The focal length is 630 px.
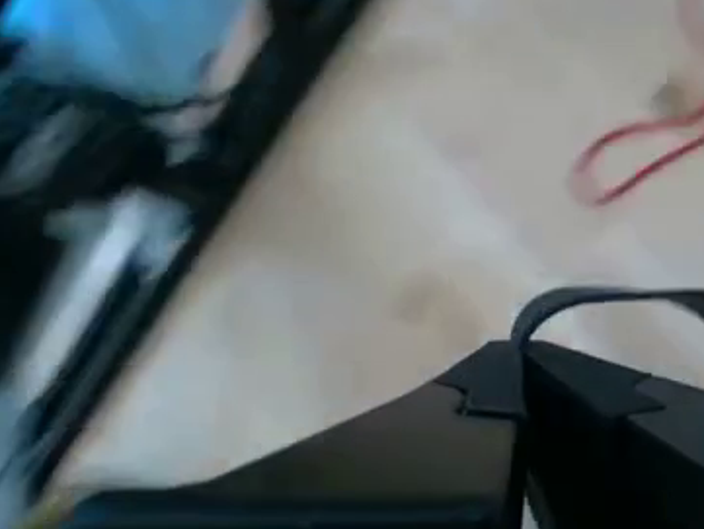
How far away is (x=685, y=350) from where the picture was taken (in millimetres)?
236

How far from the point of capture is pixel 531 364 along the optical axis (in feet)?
0.304

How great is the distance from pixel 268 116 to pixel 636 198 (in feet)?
1.027

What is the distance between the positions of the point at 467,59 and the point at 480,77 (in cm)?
1.9

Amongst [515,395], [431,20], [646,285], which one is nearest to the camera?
[515,395]

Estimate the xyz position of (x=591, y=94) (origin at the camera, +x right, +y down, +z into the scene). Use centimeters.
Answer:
(11.8, -8.4, 29.6)

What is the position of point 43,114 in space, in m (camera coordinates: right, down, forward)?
(-0.128, -0.064, 0.289)

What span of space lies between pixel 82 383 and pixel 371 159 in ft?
1.242

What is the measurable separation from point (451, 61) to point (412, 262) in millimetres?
125

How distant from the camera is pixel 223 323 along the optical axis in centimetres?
50.1

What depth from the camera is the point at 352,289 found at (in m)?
0.398

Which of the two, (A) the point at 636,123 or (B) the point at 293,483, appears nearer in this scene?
(B) the point at 293,483

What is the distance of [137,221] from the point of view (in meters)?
0.614

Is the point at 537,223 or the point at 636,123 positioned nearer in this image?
the point at 636,123

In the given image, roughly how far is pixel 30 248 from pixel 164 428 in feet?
0.866

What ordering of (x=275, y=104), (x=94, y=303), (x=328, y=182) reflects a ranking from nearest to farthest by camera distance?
(x=328, y=182) → (x=275, y=104) → (x=94, y=303)

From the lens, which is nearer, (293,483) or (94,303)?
(293,483)

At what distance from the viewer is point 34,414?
0.696 metres

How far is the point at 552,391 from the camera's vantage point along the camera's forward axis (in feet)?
0.275

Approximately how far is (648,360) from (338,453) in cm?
22.8

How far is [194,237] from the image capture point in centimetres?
54.7

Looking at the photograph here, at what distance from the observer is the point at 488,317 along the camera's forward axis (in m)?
0.314

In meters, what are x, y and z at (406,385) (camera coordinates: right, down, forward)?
(0.031, 0.066, 0.347)
